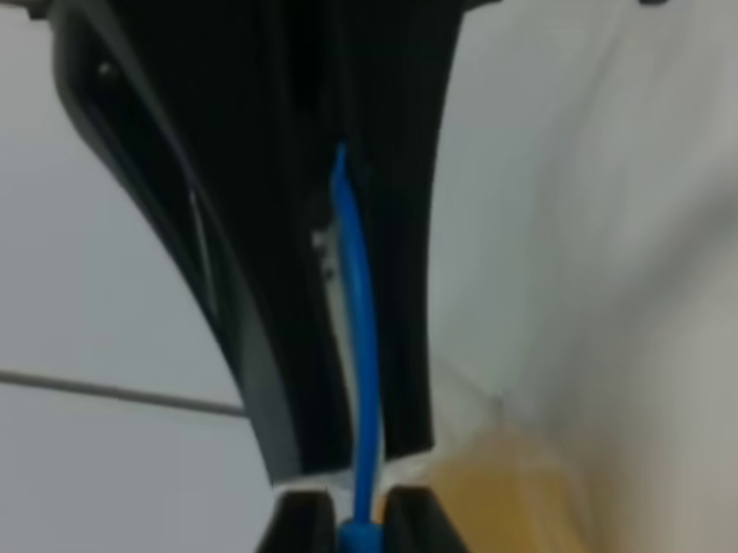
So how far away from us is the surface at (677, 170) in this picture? Close to 30.9 centimeters.
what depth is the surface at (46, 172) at Maybe 45.3 centimeters.
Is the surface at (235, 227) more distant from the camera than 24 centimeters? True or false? False.
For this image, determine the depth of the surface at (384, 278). It's 11.3 centimeters away.
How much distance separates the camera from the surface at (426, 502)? 11.5 centimeters, roughly.
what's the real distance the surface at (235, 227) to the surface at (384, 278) 1.8 centimeters
